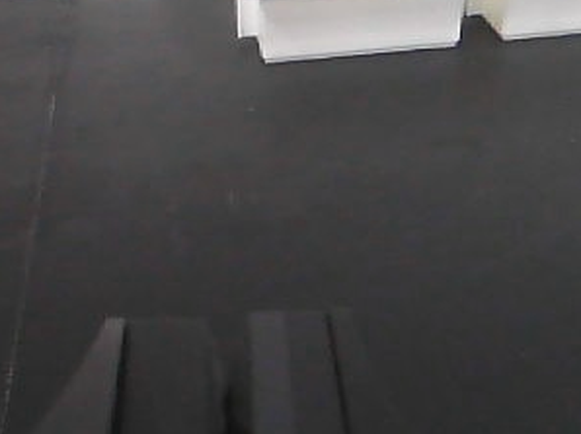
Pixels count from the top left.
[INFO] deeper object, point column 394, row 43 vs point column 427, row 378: point column 394, row 43
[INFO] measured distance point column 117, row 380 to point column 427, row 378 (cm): 28
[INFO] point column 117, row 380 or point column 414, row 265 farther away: point column 414, row 265
